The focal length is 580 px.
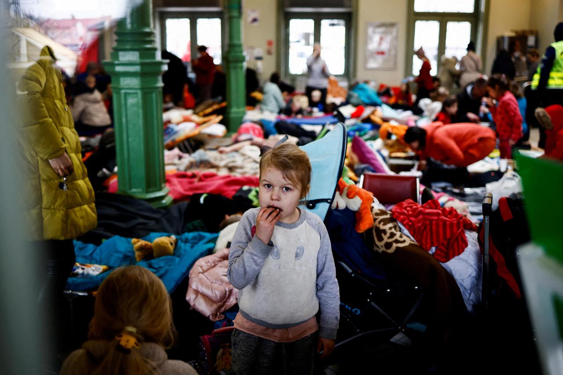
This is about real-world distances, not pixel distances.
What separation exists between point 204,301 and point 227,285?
117 millimetres

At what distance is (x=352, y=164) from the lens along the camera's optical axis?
14.5ft

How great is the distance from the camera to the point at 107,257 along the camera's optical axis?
3008mm

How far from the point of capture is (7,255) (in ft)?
1.76

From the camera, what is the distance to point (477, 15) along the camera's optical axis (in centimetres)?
1209

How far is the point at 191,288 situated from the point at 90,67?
20.7 ft

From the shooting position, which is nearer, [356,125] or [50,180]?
[50,180]

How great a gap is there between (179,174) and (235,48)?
135 inches

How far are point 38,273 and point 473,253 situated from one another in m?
2.28

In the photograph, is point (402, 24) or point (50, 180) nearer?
point (50, 180)

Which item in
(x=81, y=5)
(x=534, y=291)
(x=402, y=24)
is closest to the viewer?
(x=534, y=291)

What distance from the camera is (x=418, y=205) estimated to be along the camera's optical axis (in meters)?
2.62

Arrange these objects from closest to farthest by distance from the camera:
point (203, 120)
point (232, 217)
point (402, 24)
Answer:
point (232, 217) < point (203, 120) < point (402, 24)

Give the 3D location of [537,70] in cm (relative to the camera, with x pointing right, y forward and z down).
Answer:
(227, 511, -104)

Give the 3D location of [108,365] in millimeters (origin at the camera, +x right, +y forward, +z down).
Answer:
(-379, 1266, 390)

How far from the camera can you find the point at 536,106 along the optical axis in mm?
5246

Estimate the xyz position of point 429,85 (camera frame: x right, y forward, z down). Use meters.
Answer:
(2.65, 10.34, -1.82)

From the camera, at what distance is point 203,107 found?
7.89m

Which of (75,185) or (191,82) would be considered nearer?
(75,185)

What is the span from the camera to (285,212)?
151cm

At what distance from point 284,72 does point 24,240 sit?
12.2 meters

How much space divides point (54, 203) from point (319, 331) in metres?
1.12

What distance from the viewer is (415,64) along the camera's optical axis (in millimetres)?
12414
